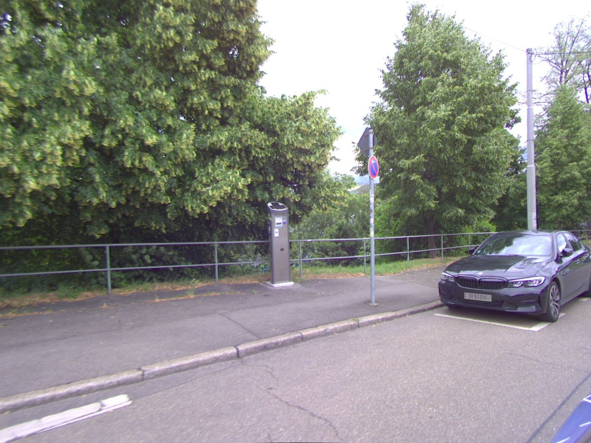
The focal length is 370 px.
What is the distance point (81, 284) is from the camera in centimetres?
770

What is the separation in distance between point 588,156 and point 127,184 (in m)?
25.5

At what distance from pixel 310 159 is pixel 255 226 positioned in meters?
2.25

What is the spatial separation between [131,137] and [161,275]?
3378 millimetres

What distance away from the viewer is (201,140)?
731 cm

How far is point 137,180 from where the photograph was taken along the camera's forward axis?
21.8 ft

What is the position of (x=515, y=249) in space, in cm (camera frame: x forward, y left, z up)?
(818, -494, -61)

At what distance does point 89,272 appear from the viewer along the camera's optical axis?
7769mm

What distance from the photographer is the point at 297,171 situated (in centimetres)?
930

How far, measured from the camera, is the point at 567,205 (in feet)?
70.1

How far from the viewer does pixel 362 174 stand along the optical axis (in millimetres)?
13122

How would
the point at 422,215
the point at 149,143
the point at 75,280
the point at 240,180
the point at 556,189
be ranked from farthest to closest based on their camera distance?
the point at 556,189
the point at 422,215
the point at 75,280
the point at 240,180
the point at 149,143

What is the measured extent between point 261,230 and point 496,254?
541 cm

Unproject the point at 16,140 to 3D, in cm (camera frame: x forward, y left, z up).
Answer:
(518, 391, 109)

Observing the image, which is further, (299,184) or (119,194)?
(299,184)

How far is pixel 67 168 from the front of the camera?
21.3 feet

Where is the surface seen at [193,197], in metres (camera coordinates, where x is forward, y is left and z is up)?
(7.09, 1.96, 0.44)

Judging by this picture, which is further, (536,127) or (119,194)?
(536,127)

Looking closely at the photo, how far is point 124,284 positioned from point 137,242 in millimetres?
1209

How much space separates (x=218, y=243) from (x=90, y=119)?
11.1ft

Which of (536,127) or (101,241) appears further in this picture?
(536,127)

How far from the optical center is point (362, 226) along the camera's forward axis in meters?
28.8

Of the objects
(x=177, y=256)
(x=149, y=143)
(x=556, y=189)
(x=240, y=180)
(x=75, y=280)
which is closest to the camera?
(x=149, y=143)
